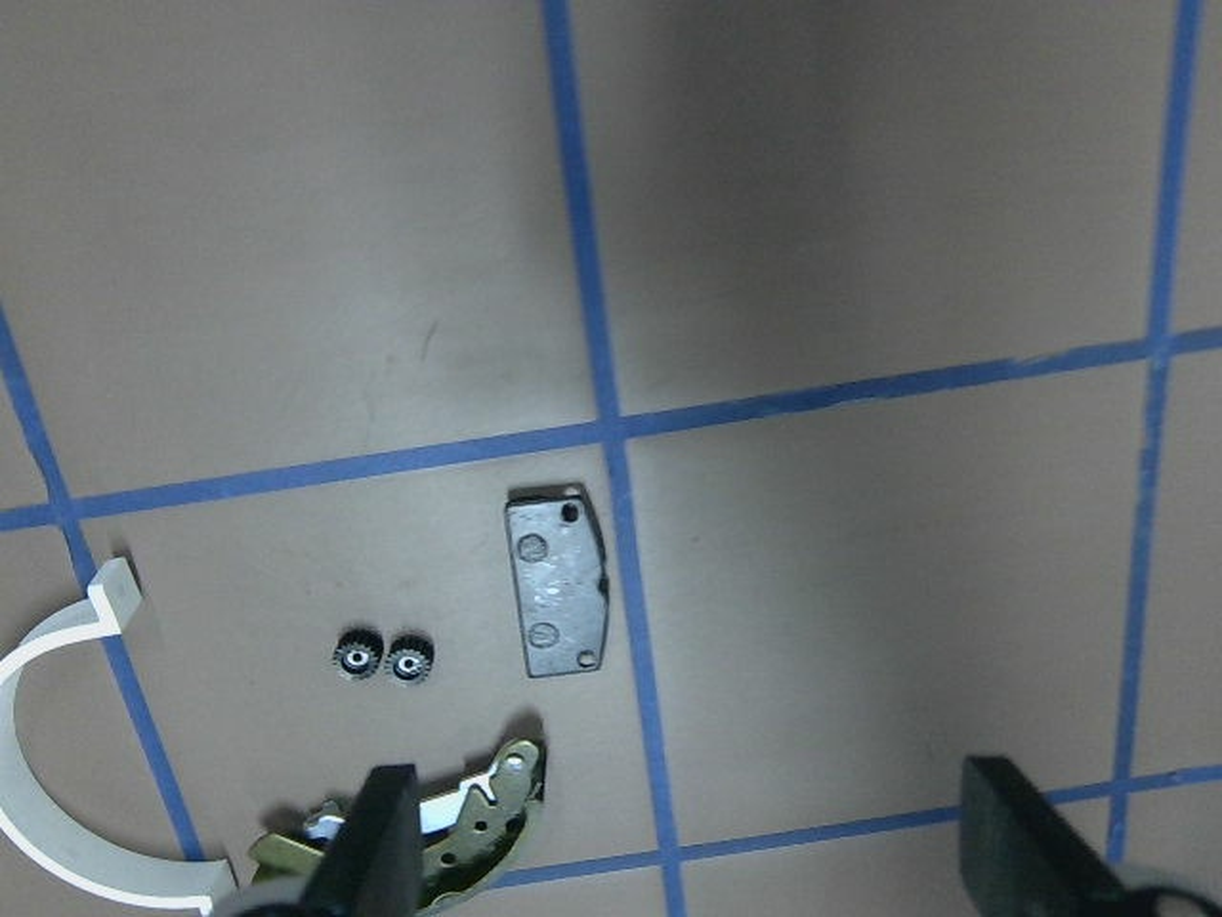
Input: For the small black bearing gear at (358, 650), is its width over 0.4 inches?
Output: Yes
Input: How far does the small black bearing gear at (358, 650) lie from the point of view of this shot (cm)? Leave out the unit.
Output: 40.9
